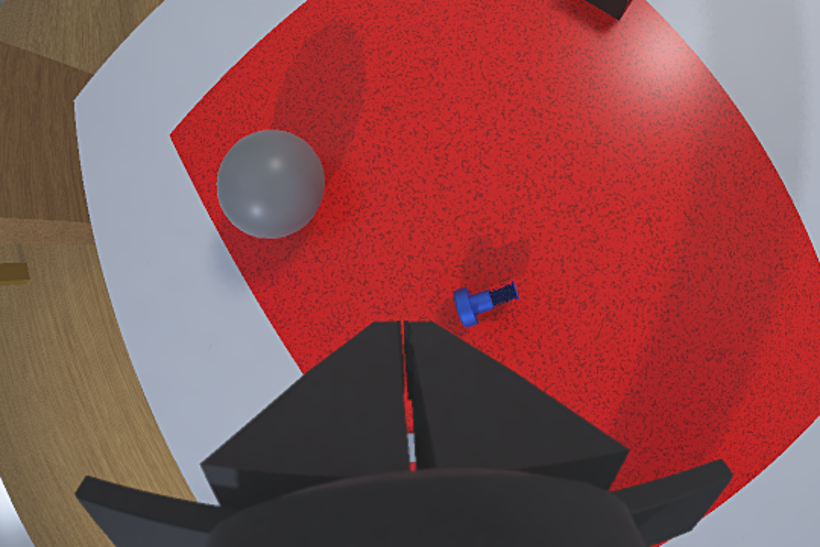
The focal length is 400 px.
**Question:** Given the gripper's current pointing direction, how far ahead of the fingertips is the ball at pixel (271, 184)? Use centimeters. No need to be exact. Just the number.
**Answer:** 9

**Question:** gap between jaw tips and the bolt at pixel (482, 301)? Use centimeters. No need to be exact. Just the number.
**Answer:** 10

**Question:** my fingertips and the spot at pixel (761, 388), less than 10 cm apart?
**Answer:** No.

